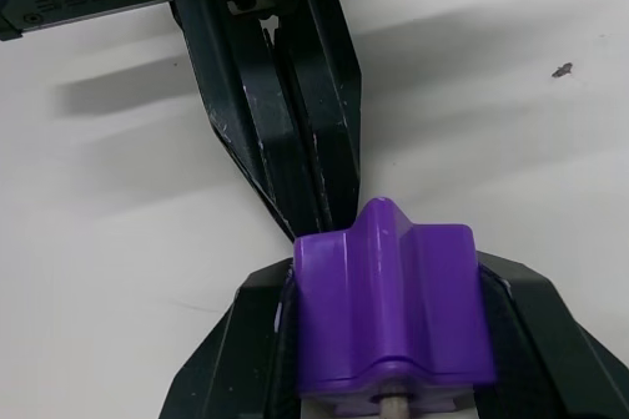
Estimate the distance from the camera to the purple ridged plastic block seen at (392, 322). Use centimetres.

6.9 cm.

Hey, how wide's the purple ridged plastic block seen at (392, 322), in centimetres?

2.9 cm.

